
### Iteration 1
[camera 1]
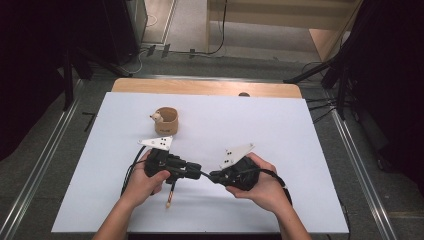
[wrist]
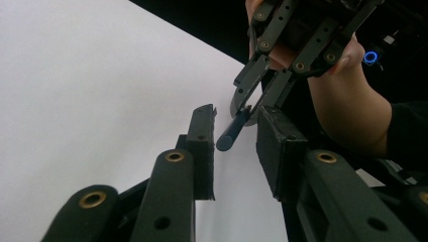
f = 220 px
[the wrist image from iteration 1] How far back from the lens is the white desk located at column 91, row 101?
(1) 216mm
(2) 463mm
(1) 216mm

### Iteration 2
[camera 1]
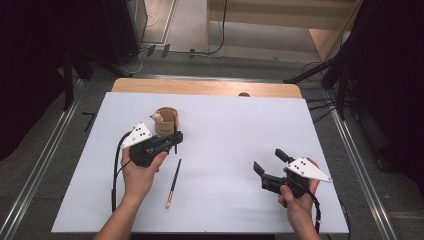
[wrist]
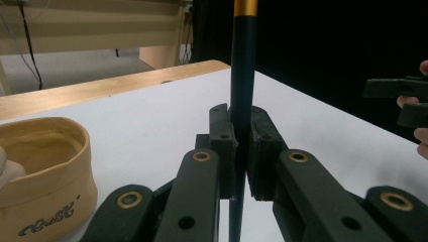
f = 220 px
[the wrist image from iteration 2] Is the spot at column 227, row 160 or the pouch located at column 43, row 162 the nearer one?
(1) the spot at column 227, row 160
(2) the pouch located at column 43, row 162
(1) the spot at column 227, row 160
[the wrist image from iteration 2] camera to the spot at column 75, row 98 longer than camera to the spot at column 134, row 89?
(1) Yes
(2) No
(2) No
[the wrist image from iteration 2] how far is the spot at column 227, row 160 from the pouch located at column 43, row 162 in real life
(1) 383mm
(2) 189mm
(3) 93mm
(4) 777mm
(2) 189mm
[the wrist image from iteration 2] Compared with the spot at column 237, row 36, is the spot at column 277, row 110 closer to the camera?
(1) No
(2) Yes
(1) No
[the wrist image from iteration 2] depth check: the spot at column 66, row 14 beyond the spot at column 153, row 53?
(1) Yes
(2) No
(2) No
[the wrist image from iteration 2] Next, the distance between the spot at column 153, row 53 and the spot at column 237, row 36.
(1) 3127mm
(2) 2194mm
(2) 2194mm
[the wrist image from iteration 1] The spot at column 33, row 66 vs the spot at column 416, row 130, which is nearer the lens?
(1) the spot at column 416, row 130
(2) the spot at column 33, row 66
(2) the spot at column 33, row 66
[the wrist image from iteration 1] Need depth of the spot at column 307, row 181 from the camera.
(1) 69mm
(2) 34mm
(1) 69mm
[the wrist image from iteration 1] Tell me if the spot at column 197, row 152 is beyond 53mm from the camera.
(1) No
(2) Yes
(2) Yes
